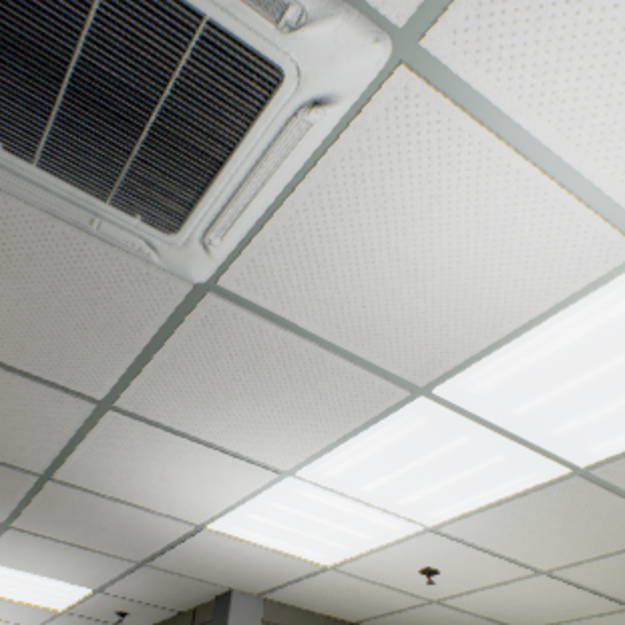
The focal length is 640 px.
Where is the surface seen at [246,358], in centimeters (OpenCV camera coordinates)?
(-26, 20, 253)

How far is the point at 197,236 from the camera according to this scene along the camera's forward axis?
199 cm

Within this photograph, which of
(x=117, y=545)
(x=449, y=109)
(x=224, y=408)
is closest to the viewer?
(x=449, y=109)

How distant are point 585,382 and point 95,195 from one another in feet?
6.16

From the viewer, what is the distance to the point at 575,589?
4.24 meters

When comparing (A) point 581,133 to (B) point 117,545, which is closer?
(A) point 581,133

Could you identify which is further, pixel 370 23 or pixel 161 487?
pixel 161 487

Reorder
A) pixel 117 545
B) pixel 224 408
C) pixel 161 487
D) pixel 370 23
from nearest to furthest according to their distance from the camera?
pixel 370 23, pixel 224 408, pixel 161 487, pixel 117 545

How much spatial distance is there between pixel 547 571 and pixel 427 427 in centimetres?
201

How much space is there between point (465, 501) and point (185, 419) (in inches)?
61.1

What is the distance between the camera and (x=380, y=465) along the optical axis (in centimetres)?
311

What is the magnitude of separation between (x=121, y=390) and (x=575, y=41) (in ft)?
6.93

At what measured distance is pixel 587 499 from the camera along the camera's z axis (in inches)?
127

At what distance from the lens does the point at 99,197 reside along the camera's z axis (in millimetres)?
1908

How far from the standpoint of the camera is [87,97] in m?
1.68

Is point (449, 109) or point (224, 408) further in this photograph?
point (224, 408)

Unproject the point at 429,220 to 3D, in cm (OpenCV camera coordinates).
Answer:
(34, -25, 196)

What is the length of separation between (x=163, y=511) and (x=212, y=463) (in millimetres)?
782

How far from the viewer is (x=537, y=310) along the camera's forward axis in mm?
2217

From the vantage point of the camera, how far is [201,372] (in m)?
2.63

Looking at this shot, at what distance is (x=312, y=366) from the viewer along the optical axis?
8.34 ft

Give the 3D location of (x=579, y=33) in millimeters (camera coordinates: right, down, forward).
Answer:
(586, -598, 1552)

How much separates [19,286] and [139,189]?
75cm
